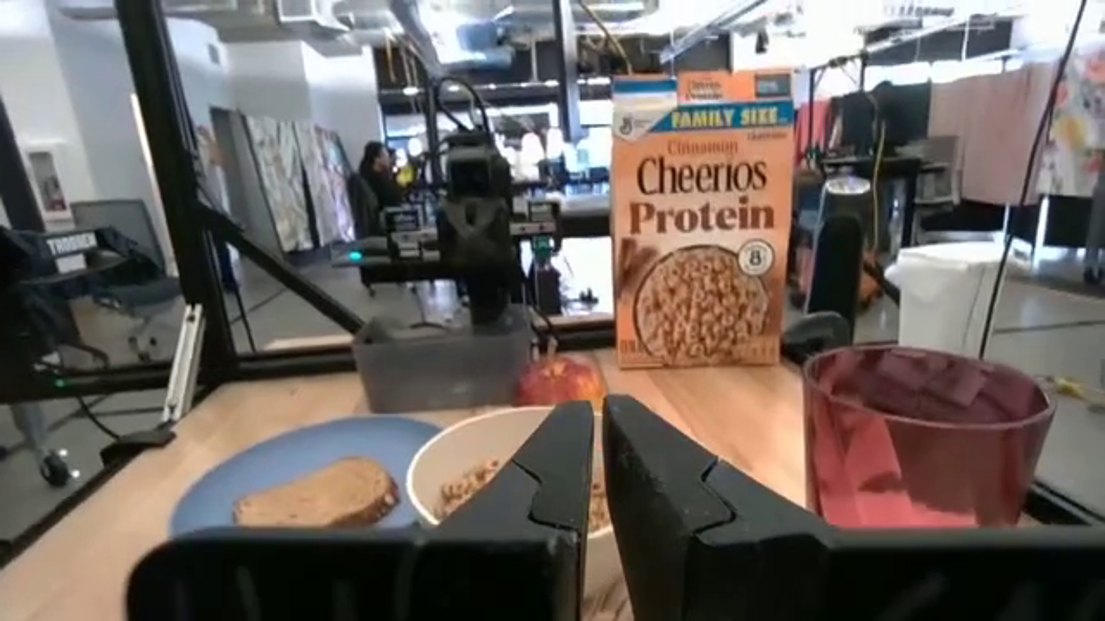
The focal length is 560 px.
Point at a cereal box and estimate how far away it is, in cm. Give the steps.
Position in the image: (703, 152)
Opposite edges: (702, 76), (702, 364)
Size in the image = 364 - 76 = 288 px
True size: about 33.2 cm
Depth = focal length * true size / size in the image = 560 * 33.2 / 288 = 64.6 cm
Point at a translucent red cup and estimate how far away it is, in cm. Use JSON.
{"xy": [922, 449], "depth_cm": 21.2}
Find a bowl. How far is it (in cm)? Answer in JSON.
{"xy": [486, 439], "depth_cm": 38.7}
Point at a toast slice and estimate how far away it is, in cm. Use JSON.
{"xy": [347, 494], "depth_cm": 41.2}
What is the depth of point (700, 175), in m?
0.637
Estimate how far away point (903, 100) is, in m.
4.266
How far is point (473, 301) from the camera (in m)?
0.684
